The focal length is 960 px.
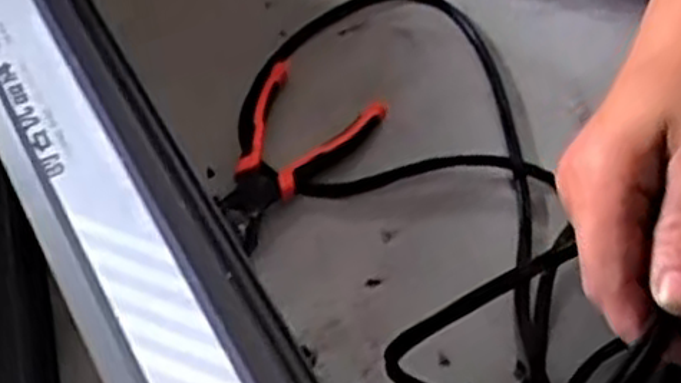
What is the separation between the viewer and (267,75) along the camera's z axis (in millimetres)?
761

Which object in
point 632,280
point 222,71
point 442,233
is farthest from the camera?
point 222,71

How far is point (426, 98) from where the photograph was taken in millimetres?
748

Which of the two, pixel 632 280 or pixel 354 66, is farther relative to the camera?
pixel 354 66

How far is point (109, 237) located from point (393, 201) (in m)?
0.402

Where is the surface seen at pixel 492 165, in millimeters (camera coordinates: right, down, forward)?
(114, -19, 715)

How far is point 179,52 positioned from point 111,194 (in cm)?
47.0

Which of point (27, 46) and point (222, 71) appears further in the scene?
point (222, 71)

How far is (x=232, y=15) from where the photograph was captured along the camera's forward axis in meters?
0.820

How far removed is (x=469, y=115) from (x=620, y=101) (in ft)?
1.247

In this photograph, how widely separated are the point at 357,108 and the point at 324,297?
160mm

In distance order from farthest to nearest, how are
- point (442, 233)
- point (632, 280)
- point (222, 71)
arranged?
point (222, 71) → point (442, 233) → point (632, 280)

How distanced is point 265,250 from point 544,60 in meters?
0.286

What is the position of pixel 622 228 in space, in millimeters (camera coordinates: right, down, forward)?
(99, 13, 337)

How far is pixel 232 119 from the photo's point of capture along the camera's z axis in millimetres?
754

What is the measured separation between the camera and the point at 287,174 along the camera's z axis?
692 millimetres

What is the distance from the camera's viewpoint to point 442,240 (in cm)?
69.1

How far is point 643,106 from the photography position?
350 mm

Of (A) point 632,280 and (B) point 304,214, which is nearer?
(A) point 632,280

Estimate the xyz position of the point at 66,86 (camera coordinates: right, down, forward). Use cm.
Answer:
(-10.1, -3.9, 35.4)

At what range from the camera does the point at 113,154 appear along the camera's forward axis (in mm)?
339

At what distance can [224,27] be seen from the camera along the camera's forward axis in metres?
0.804

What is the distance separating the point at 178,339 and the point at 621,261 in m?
0.155
